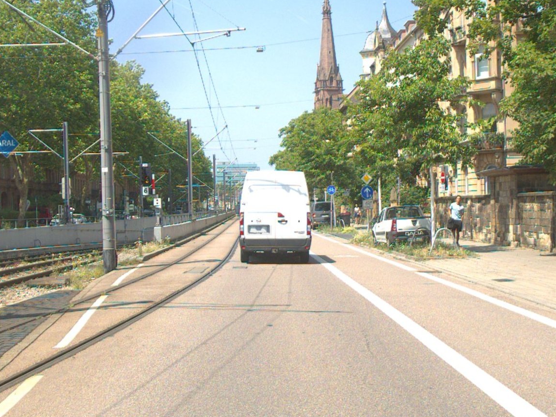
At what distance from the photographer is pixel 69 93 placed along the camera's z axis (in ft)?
207

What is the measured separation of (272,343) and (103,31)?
13.9 meters

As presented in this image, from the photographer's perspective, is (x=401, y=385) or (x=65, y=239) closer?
(x=401, y=385)

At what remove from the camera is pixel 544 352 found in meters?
8.38

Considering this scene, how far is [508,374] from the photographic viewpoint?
24.1 ft

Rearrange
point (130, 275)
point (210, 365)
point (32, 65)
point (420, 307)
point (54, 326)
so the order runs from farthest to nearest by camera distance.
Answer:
1. point (32, 65)
2. point (130, 275)
3. point (420, 307)
4. point (54, 326)
5. point (210, 365)

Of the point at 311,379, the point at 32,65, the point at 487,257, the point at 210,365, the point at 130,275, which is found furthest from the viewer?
the point at 32,65

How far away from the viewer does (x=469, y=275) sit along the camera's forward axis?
58.4 ft

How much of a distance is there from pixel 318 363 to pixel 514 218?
2058cm

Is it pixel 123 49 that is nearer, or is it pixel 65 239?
pixel 123 49

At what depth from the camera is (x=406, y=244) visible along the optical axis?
27.7m

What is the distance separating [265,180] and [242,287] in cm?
630

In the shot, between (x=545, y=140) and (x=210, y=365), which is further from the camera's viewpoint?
(x=545, y=140)

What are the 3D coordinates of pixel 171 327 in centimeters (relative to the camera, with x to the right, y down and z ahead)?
(-137, 146, 1009)

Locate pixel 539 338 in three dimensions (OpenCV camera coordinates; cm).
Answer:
(313, 148, 940)

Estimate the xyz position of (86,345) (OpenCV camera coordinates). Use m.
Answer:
(-2.16, 1.47, 8.80)

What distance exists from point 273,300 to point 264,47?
103ft

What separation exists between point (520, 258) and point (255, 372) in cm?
1586

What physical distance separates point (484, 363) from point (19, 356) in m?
4.74

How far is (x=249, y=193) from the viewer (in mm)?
21322

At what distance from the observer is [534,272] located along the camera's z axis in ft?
58.3

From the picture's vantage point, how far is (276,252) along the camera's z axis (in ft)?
69.4

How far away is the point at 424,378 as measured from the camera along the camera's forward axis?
7.12 meters
